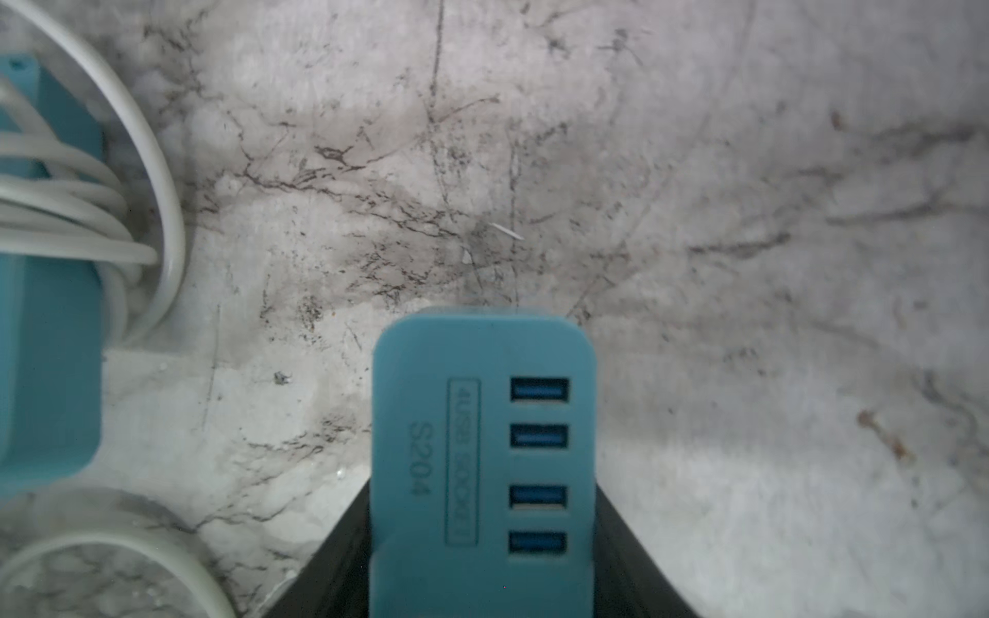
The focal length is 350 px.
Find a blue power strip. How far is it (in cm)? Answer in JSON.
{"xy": [482, 400], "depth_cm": 8.0}
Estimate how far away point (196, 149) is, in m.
0.15
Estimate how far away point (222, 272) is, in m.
0.15
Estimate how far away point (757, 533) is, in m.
0.12
